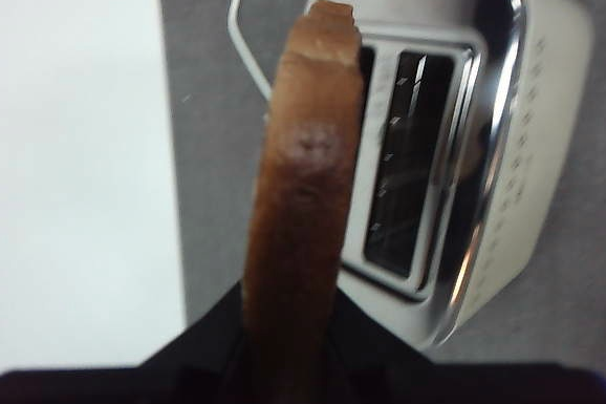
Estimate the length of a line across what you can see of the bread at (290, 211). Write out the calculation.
Physical size ≈ 1.6 cm
Opposite edges: (254, 206), (346, 221)
Size in pixels = sqrt((346 - 254)^2 + (221 - 206)^2) = 93 px
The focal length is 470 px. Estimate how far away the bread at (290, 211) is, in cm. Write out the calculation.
Distance = focal length * physical size / size in pixels = 470 * 1.6 / 93 = 8.1 cm
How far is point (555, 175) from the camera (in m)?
0.369
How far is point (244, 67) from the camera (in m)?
0.604
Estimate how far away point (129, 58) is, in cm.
67.3
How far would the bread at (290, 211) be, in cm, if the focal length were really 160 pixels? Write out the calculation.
Distance = focal length * physical size / size in pixels = 160 * 1.6 / 93 = 2.8 cm
